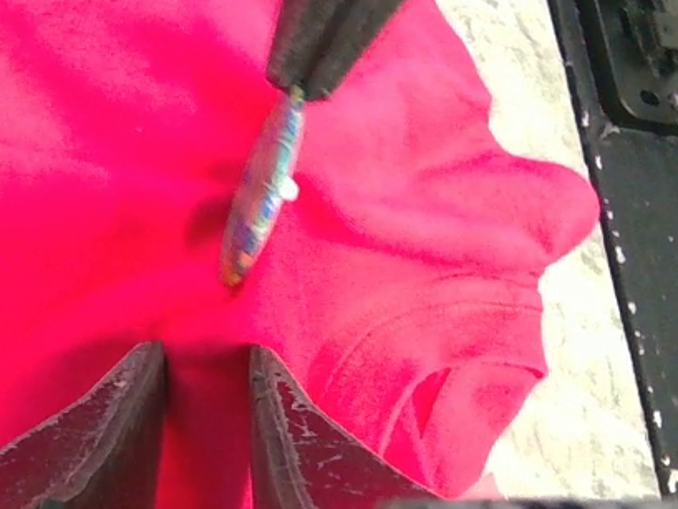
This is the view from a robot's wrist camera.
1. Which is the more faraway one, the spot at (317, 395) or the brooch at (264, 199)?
The spot at (317, 395).
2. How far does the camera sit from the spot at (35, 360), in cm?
15.7 centimeters.
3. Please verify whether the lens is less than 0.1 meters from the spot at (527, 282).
No.
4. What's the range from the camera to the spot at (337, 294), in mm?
202 millimeters.
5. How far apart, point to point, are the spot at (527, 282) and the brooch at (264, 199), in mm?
127 millimeters.
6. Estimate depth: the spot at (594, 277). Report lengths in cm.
27.8 centimeters.
